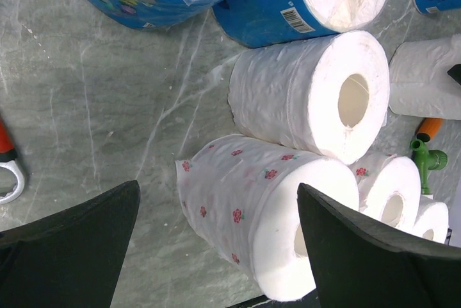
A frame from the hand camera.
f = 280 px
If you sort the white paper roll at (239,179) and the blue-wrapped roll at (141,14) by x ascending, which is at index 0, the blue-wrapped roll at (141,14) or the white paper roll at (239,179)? the blue-wrapped roll
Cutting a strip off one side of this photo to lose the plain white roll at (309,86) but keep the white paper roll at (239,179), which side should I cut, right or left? right
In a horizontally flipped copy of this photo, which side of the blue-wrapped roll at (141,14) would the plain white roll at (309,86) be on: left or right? left
